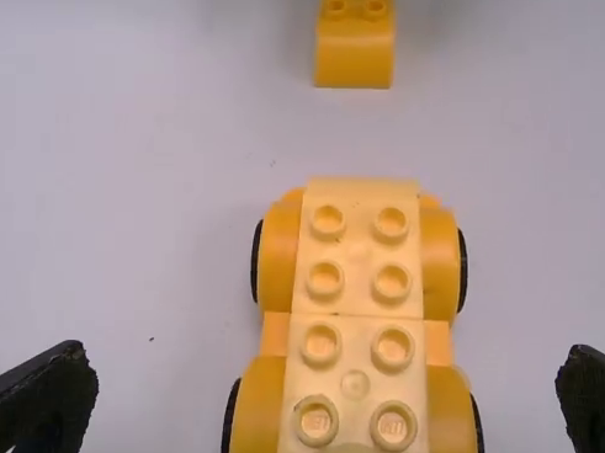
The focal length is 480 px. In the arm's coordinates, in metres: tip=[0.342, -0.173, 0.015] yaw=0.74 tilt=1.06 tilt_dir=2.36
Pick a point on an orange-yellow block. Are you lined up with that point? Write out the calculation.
Orange-yellow block: at (354, 51)
Going straight down, the gripper lands at: (330, 385)
Offset right in the picture ≈ 0.010 m
Offset up in the picture ≈ 0.133 m
Picture right, in the arm's axes = (cos(yaw), sin(yaw)) = (cos(0.74), sin(0.74)) = (0.738, 0.674)
Picture up, in the arm's axes = (-sin(yaw), cos(yaw)) = (-0.674, 0.738)
Move = offset right × picture right + offset up × picture up = 0.010 × (0.738, 0.674) + 0.133 × (-0.674, 0.738) = (-0.082, 0.105) m
New position = tip + move = (0.342, -0.173) + (-0.082, 0.105) = (0.260, -0.068) m
Length of the move = √((-0.082)² + 0.105²) = 0.133 m
Lined up (within 0.02 m)? 0.133 ≥ 0.02, so no
